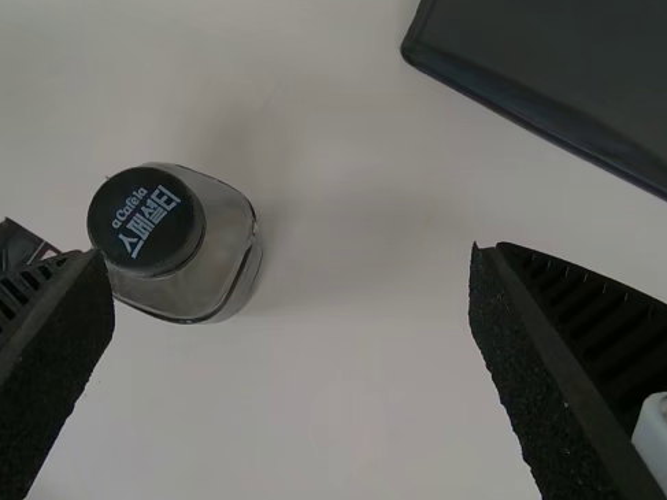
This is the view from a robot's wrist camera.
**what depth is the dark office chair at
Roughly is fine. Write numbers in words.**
Not found.

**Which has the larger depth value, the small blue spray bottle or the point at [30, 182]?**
Small blue spray bottle not visible.

